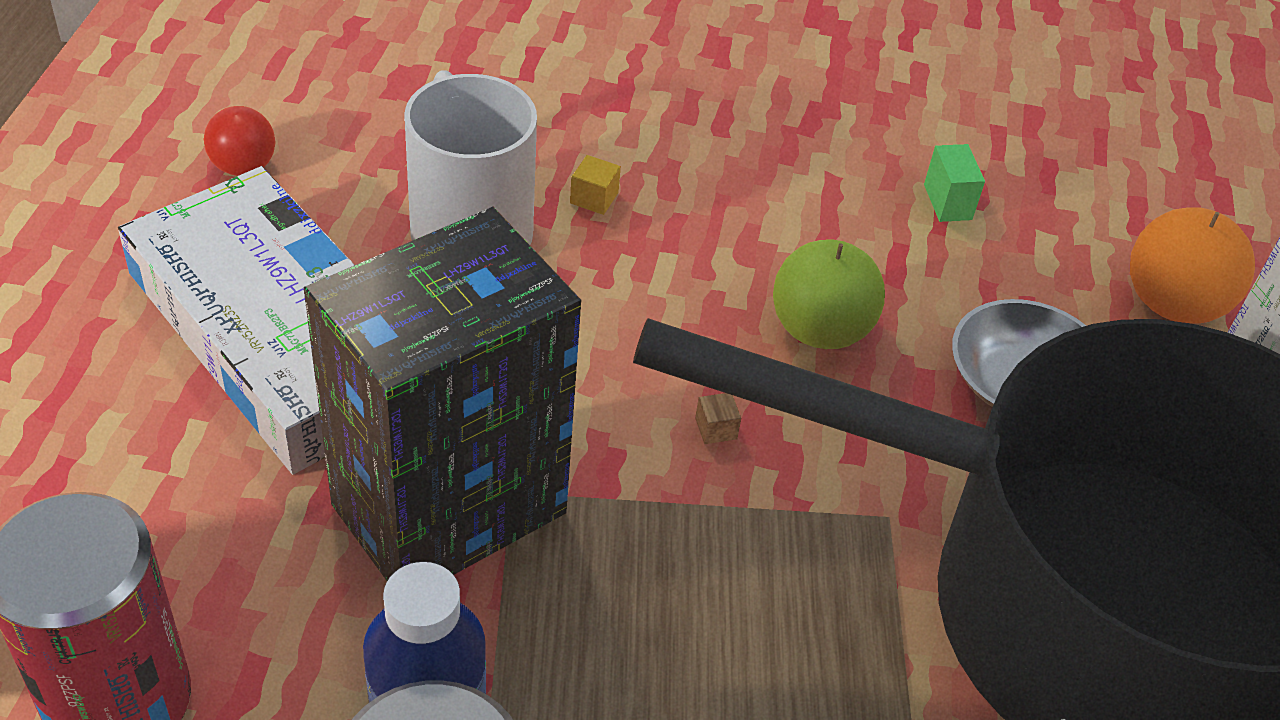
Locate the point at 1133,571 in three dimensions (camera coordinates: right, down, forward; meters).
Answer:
(0.258, 0.111, 0.784)

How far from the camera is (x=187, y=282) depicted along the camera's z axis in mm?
820

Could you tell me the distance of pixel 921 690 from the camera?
2.399ft

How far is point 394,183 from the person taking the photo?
94.3 centimetres

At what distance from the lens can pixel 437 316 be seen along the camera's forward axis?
0.65m

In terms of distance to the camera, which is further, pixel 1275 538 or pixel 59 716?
pixel 1275 538

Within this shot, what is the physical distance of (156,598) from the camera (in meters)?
0.62

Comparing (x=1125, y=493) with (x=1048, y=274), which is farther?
(x=1048, y=274)

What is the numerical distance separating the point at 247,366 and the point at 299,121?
0.25 metres

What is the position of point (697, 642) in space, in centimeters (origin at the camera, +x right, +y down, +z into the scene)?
(2.8, 13.9, 73.8)

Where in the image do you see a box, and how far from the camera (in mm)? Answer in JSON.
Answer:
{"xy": [446, 393], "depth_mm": 646}

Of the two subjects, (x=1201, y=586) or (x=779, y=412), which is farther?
(x=779, y=412)

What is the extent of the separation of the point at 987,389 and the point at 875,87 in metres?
0.28

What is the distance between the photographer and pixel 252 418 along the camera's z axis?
799 millimetres

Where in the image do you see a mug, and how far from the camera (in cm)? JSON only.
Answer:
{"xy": [470, 129], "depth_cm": 90.4}

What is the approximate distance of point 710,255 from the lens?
922mm

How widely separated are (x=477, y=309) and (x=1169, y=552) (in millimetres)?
398

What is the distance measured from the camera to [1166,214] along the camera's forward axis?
897 mm

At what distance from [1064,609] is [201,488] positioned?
0.43 m
